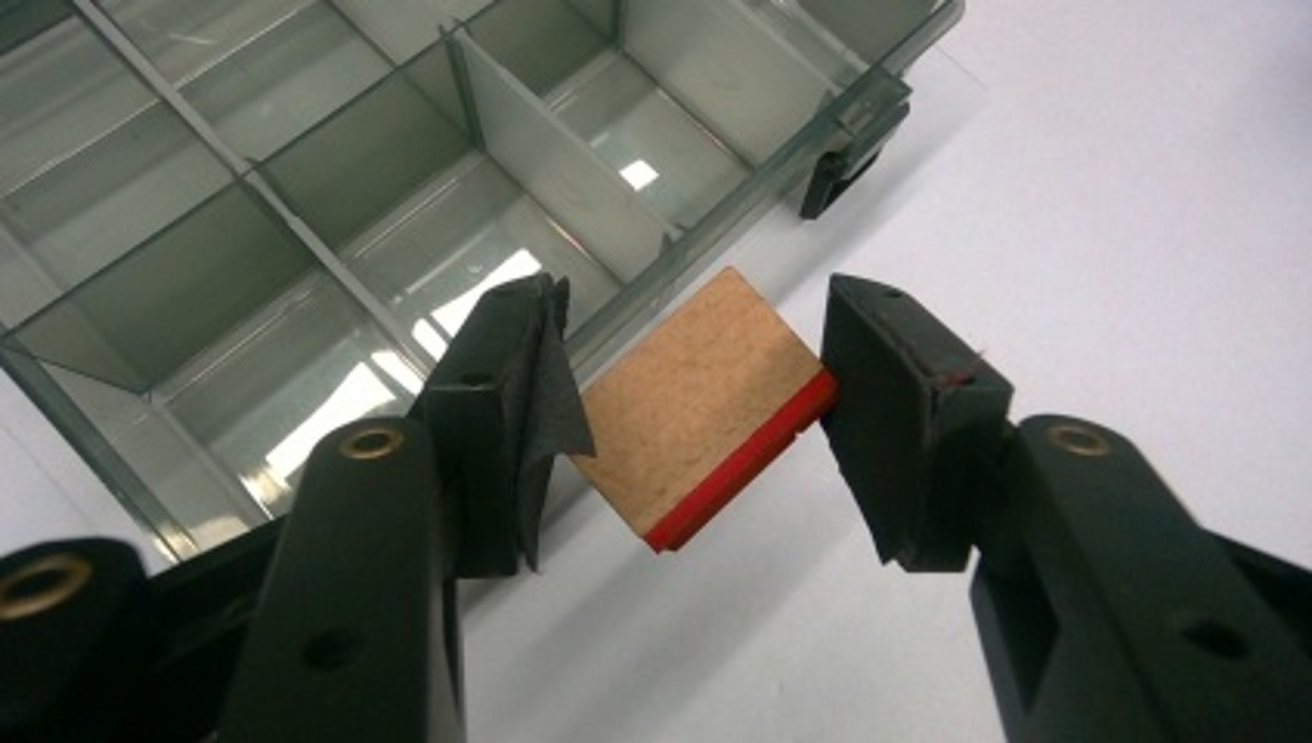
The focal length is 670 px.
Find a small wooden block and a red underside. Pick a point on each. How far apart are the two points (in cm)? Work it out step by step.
Small wooden block: pixel (703, 404), depth ≈ 8.7 cm
Red underside: pixel (802, 410), depth ≈ 8.8 cm
Difference in the image plane ≈ 1.3 cm
Depth difference = 8.8 − 8.7 = 0.1 cm
Total distance = √(difference in the image plane² + depth difference²) = √(1.3² + 0.1²) = 1.3 cm
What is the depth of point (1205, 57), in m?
0.209
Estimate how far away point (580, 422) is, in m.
0.086
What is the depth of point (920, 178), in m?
0.185
